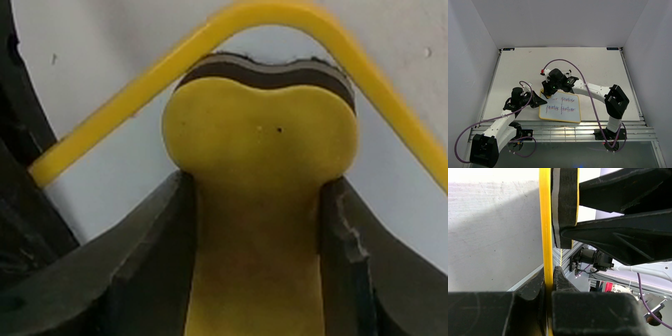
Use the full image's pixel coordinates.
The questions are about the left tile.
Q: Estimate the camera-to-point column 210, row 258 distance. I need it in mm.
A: 148mm.
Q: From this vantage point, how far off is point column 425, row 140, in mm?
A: 151mm.
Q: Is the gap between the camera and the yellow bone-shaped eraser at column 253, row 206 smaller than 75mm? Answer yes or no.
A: No.
